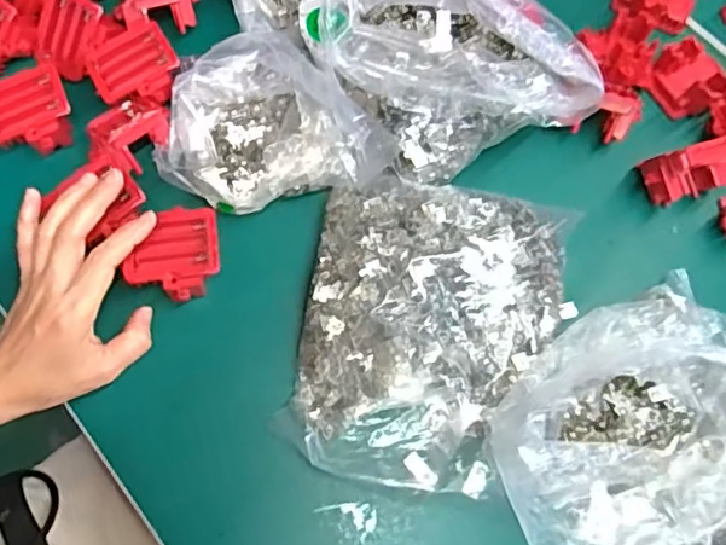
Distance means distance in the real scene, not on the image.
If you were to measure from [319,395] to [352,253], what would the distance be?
0.100 m

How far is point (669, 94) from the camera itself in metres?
0.584

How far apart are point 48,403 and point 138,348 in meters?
0.065

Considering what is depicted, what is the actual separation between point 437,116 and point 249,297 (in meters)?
0.190

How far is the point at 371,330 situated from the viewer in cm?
48.3

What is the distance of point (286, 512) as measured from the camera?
18.60 inches

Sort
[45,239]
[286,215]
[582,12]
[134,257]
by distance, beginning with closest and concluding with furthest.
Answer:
1. [45,239]
2. [134,257]
3. [286,215]
4. [582,12]

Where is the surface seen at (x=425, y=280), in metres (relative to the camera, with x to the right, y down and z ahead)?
(0.042, 0.005, 0.482)

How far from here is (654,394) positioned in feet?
1.633

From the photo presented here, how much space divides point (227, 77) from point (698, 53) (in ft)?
1.274

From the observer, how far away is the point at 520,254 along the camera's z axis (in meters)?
0.492

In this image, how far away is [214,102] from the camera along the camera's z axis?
51.8cm

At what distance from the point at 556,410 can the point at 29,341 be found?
0.342 m

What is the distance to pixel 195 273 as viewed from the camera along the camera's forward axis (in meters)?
0.472

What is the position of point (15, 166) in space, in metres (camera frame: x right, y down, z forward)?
(-0.275, -0.084, 0.525)

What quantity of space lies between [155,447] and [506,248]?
11.02 inches

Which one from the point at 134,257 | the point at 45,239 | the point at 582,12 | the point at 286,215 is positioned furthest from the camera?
the point at 582,12

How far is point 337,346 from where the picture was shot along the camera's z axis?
0.480m

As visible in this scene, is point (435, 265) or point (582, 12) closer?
point (435, 265)

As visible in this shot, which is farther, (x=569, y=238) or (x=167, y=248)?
(x=569, y=238)

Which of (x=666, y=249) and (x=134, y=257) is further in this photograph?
(x=666, y=249)

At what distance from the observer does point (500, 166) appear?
1.859 ft

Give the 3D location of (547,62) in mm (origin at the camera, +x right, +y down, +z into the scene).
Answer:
(120, -138, 453)
